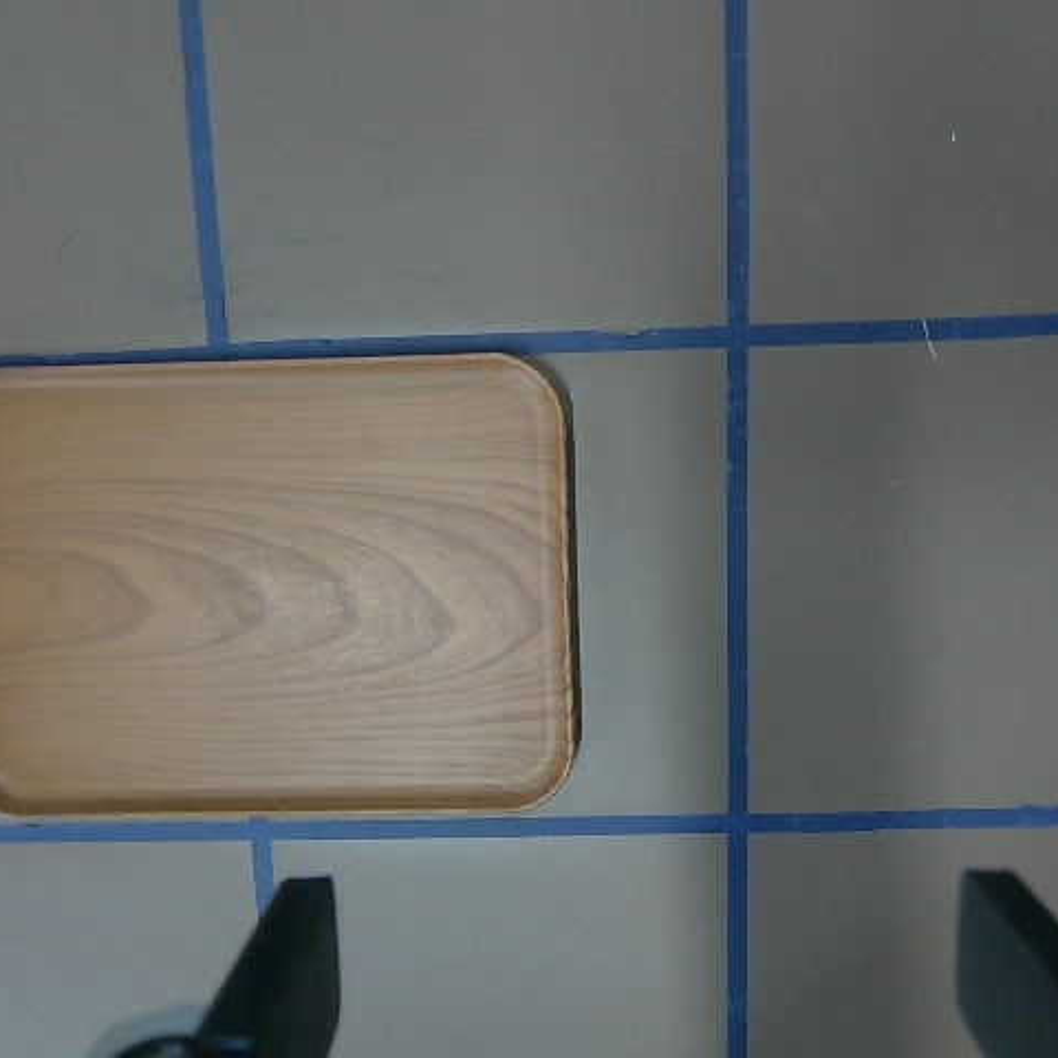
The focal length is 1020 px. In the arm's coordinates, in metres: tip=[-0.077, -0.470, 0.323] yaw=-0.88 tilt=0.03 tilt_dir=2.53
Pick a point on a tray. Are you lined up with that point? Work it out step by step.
Tray: at (270, 585)
Where the gripper would land: (610, 567)
Offset right in the picture: about -0.167 m
Offset up in the picture: about -0.006 m
Picture right, in the arm's axes = (cos(yaw), sin(yaw)) = (cos(-0.88), sin(-0.88)) = (0.637, -0.771)
Picture up, in the arm's axes = (-sin(yaw), cos(yaw)) = (0.771, 0.637)
Move = offset right * picture right + offset up * picture up = -0.167 * (0.637, -0.771) + (-0.006) * (0.771, 0.637) = (-0.111, 0.125) m
Target = tip + move = (-0.077, -0.470) + (-0.111, 0.125) = (-0.188, -0.345) m
Length of the move = sqrt((-0.111)^2 + 0.125^2) = 0.167 m
Lined up (within 0.02 m)? 0.167 >= 0.02, so no
